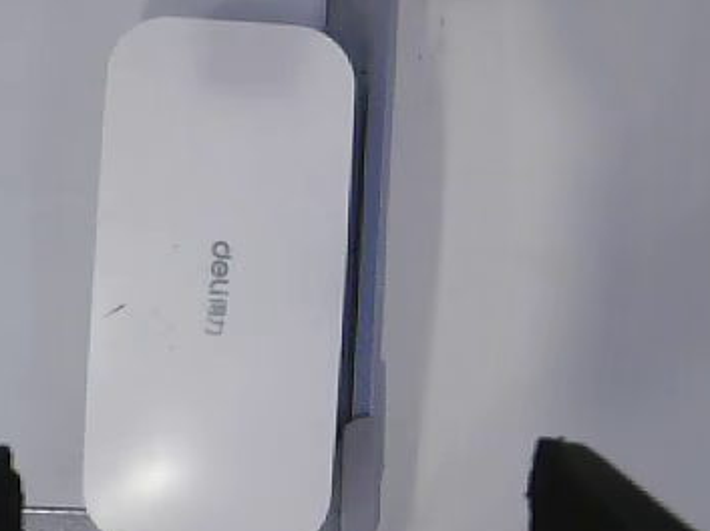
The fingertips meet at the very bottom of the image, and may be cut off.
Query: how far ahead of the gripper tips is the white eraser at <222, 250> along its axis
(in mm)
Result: The white eraser at <222, 250> is 123 mm ahead.
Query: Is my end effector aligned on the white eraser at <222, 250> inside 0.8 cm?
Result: nope
